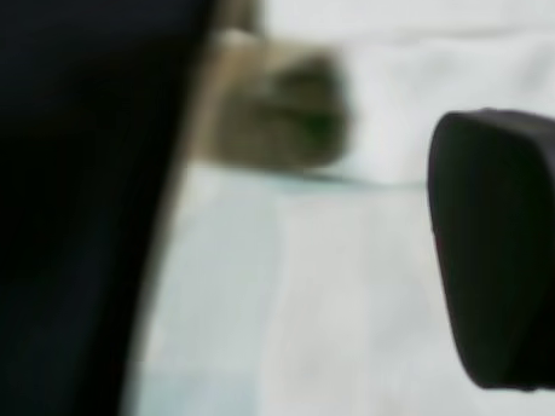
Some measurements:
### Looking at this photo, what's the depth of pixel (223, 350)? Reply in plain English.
167 millimeters, roughly.

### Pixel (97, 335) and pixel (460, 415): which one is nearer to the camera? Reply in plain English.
The closer one is pixel (97, 335).

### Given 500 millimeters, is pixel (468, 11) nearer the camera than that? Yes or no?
Yes.

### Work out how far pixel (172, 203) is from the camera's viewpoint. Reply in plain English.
Maybe 161 millimeters.

